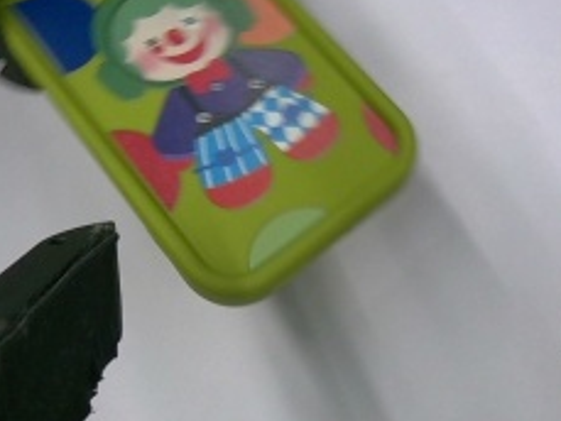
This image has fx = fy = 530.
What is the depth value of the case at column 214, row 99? 14.7 centimetres
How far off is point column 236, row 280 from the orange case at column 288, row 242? not in frame
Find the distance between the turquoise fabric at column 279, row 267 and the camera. not in view
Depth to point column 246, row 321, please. 19.6 centimetres
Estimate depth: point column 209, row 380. 18.8 centimetres
